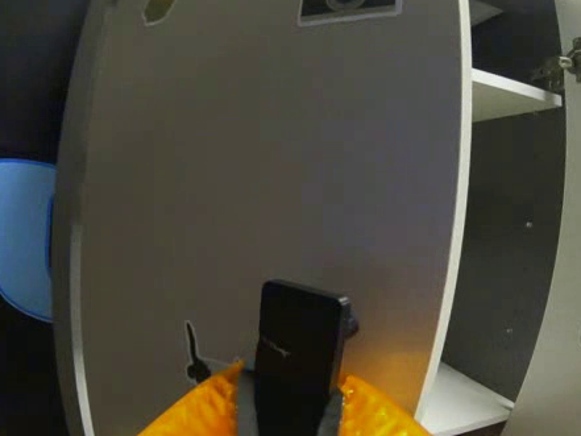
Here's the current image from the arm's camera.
Please tell me the depth of the point at (505, 20) as seen from the camera. Answer in cm.

49.3

What is the depth value of the point at (381, 265)? Answer in cm.

14.3

If I drew a straight line from the point at (444, 353) to the point at (381, 265), how long would it be? Answer in cm.

61.1

How far is the point at (315, 293) from where the picture was taken? Answer in cm.

11.9

am i right that the point at (472, 207) is further from camera than the point at (107, 163)
Write 1 for yes and 0 for no.

1

How far apart are the point at (315, 293) and the point at (505, 20) in real space, point to point? Answer in cm.

59.4

